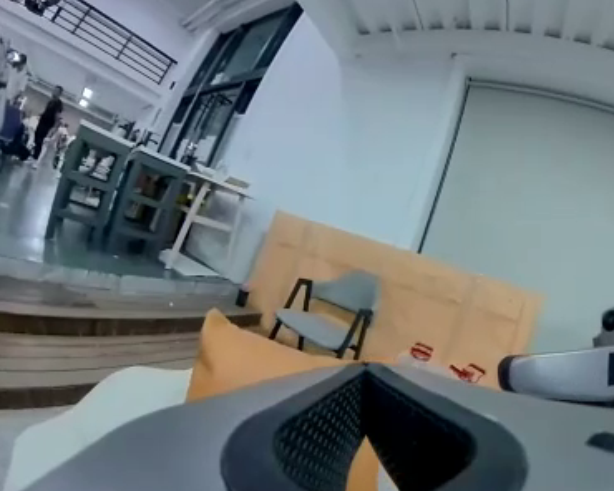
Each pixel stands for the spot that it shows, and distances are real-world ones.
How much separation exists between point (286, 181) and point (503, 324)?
78.19 inches

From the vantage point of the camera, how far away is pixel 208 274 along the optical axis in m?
2.091

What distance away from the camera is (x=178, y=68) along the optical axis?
17.267 ft

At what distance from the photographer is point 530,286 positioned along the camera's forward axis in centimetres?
117.0

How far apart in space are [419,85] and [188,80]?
5.610m

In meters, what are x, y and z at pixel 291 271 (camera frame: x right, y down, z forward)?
(-0.121, 0.192, 1.894)

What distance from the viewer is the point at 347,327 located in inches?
60.88

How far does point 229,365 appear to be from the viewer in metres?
0.365

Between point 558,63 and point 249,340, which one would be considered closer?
point 249,340

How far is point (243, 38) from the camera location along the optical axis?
15.104ft

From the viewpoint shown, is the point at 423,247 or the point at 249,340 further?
the point at 423,247

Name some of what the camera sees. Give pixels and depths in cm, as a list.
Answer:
- cushion [233, 349]: 39.0 cm

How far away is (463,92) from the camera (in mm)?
1555

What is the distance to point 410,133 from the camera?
5.369 feet

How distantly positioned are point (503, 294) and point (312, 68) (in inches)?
107.89

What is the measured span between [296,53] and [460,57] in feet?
6.385

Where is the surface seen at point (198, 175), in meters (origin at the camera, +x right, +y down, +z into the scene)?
(-0.788, -0.496, 1.762)

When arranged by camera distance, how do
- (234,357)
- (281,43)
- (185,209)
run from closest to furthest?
(234,357)
(185,209)
(281,43)
